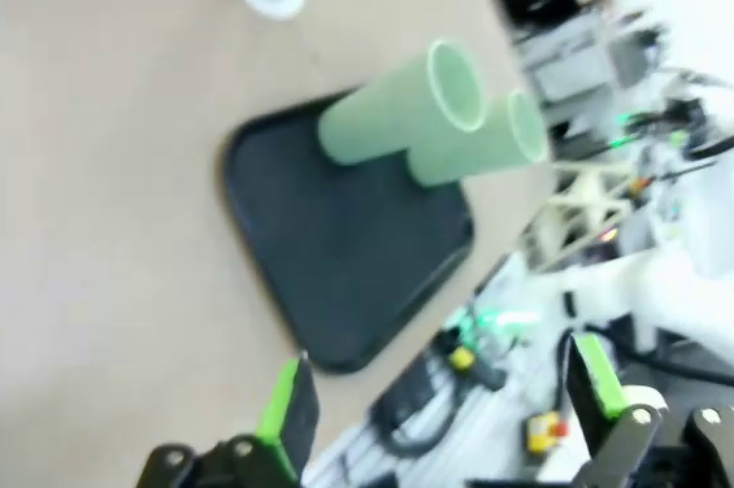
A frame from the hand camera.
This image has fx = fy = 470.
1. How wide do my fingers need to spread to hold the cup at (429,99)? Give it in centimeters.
7.2 centimetres.
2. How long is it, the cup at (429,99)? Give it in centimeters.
17.6 centimetres.
